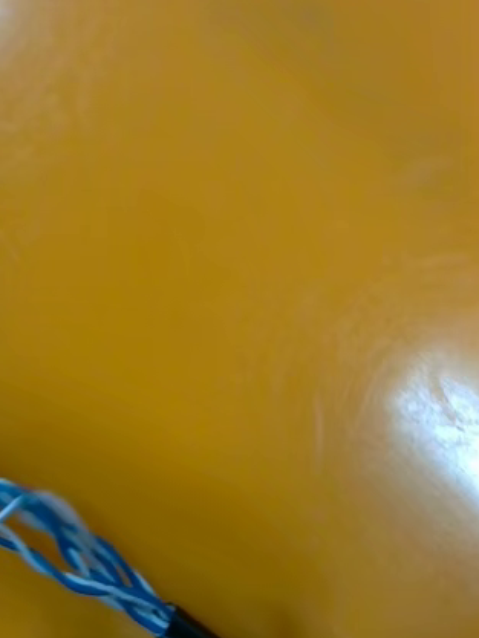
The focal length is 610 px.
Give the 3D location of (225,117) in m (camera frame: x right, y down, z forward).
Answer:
(-0.002, -0.031, 0.096)

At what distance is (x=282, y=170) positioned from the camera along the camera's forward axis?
0.319ft

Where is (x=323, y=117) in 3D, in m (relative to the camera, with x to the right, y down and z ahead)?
(0.013, -0.031, 0.098)

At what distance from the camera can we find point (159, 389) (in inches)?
3.75

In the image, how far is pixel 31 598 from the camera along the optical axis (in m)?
0.094

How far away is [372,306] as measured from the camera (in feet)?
0.331

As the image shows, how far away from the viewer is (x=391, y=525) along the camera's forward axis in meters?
0.103

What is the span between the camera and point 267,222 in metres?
0.097

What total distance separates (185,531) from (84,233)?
5.1 cm

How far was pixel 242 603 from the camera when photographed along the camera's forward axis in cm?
10.0

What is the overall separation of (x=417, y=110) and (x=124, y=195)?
48 mm

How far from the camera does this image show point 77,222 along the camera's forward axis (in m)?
0.092

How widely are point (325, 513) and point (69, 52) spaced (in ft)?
0.273

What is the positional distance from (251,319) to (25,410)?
3.9 cm

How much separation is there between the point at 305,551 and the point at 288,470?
0.59 inches

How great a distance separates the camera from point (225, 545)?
9.9cm

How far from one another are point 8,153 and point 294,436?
0.206 ft

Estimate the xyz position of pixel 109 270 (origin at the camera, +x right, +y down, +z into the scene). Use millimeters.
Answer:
(-20, -7, 93)
